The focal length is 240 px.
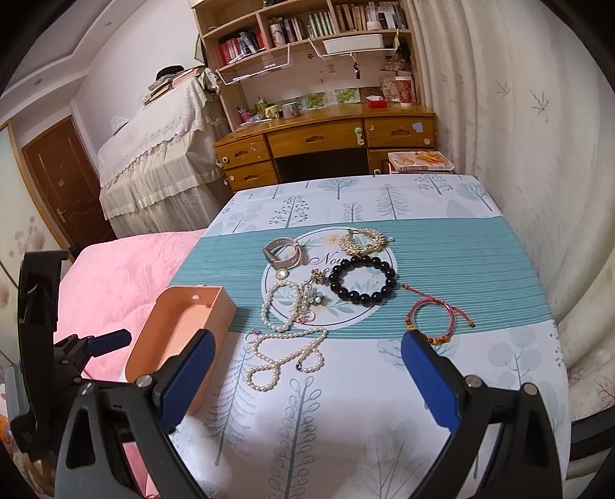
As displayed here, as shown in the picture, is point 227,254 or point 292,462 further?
point 227,254

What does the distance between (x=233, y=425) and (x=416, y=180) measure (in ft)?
1.890

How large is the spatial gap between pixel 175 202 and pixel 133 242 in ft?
1.740

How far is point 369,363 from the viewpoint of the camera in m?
0.237

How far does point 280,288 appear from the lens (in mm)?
350

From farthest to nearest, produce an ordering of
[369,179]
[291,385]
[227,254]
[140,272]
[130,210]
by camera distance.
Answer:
[130,210] → [140,272] → [369,179] → [227,254] → [291,385]

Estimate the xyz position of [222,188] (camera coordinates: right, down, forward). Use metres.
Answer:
(-0.550, -0.488, 1.387)

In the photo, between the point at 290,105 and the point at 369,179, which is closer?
the point at 369,179

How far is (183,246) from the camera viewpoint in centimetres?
76.4

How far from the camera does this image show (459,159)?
2.457 feet

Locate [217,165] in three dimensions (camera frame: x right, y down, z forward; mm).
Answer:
(-542, -592, 1239)

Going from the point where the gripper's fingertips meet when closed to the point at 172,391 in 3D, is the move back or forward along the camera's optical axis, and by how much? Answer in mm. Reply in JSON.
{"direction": "back", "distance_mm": 62}

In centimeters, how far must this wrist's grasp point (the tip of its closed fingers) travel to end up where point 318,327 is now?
16.2

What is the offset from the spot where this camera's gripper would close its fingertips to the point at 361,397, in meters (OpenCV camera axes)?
(0.054, 0.101, 0.083)

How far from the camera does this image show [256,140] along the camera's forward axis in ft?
3.604

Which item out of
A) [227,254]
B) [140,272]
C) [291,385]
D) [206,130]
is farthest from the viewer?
[206,130]

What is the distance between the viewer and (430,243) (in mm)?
341

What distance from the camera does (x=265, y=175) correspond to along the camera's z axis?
1244mm

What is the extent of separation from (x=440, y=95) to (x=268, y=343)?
3.808 feet

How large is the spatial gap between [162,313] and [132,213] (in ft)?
5.886

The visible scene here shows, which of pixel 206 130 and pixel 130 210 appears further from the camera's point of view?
pixel 130 210

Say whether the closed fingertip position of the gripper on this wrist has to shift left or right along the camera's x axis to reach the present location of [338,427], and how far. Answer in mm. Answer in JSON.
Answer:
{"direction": "right", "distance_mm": 29}

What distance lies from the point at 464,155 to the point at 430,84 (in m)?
0.452

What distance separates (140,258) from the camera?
808mm

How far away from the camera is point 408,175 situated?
511 millimetres

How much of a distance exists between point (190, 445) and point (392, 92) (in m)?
1.615

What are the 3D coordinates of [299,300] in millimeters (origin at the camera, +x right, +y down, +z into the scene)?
(-13, 49, 322)
